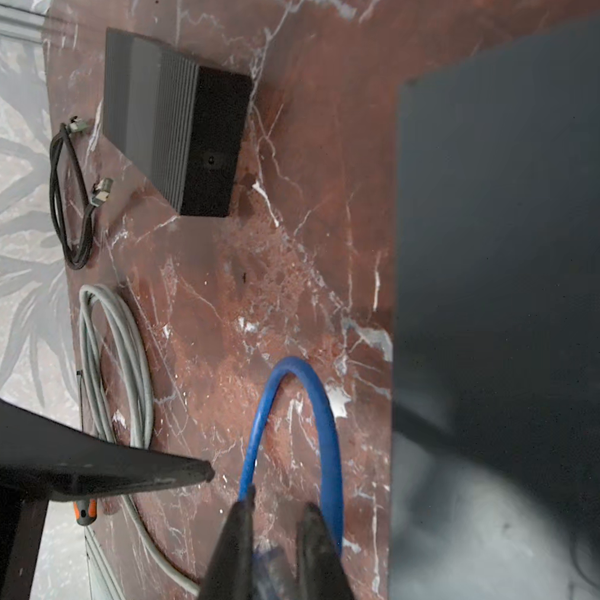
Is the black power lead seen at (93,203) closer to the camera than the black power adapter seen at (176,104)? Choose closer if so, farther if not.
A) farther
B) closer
A)
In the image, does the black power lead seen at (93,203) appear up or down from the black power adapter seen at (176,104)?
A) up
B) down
B)
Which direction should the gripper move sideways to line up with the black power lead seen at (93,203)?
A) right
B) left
B)
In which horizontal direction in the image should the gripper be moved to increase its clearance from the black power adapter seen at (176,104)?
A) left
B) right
B)
